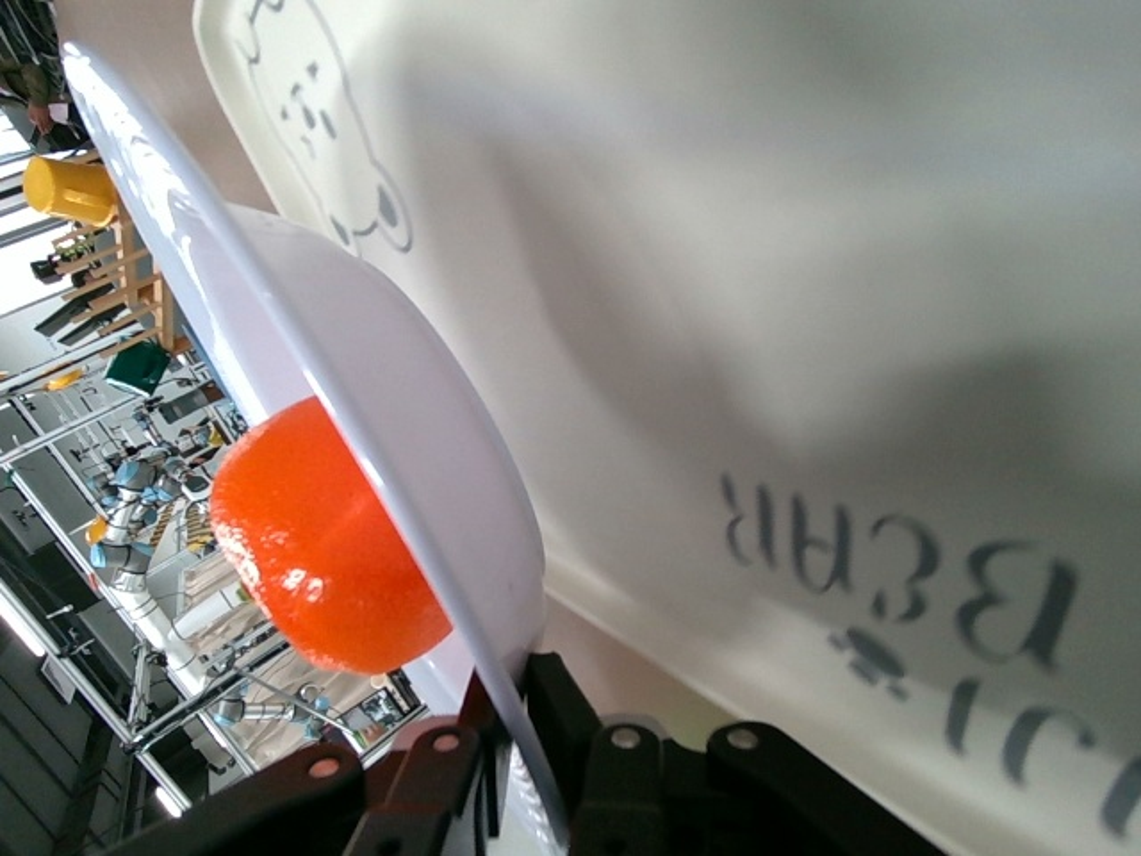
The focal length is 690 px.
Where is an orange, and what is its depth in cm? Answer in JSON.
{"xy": [307, 534], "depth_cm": 15.5}
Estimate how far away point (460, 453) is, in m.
0.128
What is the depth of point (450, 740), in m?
0.117
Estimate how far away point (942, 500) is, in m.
0.120
